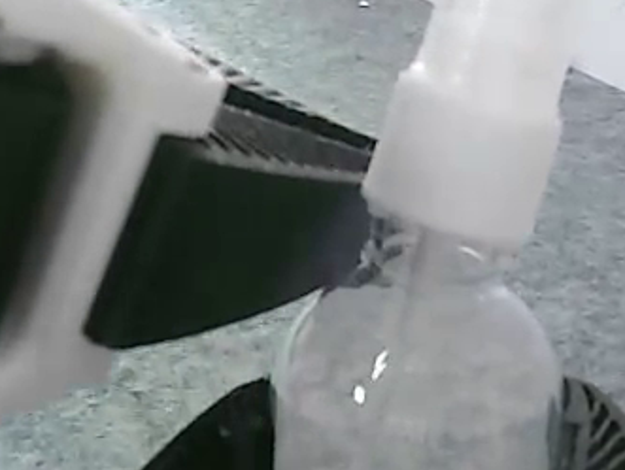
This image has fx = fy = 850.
Comparing how far pixel 199,27 and pixel 452,453 are from the camera, the farther is pixel 199,27.
The distance separating pixel 386,463 and pixel 199,27 is roughly 17.1 inches.
The Euclidean distance from pixel 172,89 to pixel 452,453 measures 2.3 inches.
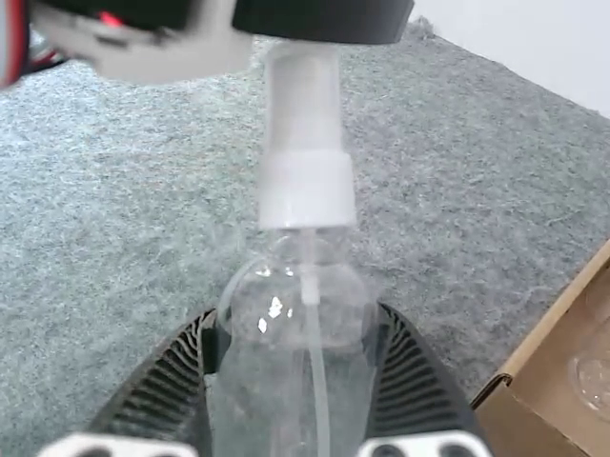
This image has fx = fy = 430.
Comparing how far pixel 412,197 and pixel 114,228 are from the camera, the farther is pixel 412,197.
The distance separating pixel 183,268 and pixel 114,228 is roughly 2.0 inches.
The Euclidean distance from pixel 464,199 to pixel 472,317 measures 3.6 inches.
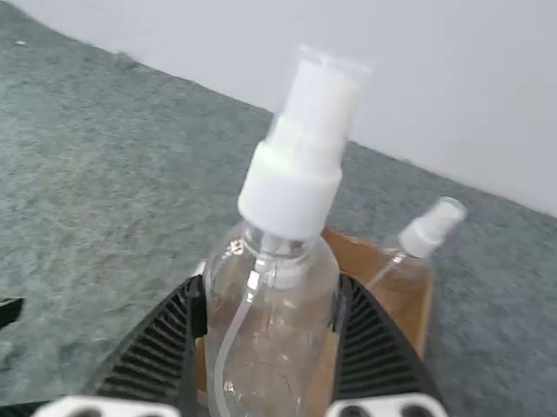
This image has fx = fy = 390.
Comparing how far pixel 175,106 and pixel 469,55 are from the camera, the farther is pixel 175,106.
The distance separating pixel 69,119 and pixel 289,313 is roughly 20.5 inches.
The Euclidean distance from pixel 98,242 to pixel 469,55 measures 17.7 inches.
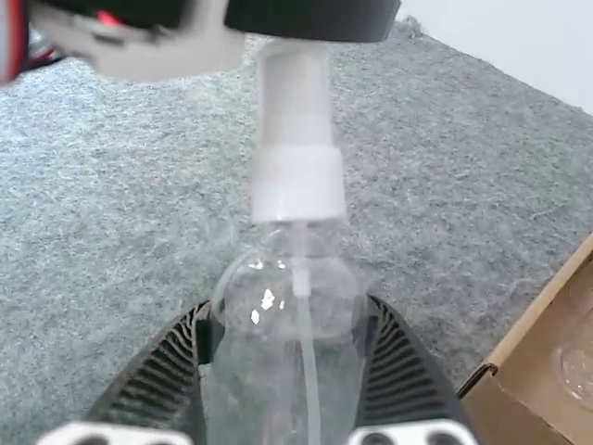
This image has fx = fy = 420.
The distance separating pixel 103,146 and pixel 38,337 is roughly 5.5 inches.
The Euclidean distance from pixel 15,313 to pixel 388,119 measures 11.5 inches.
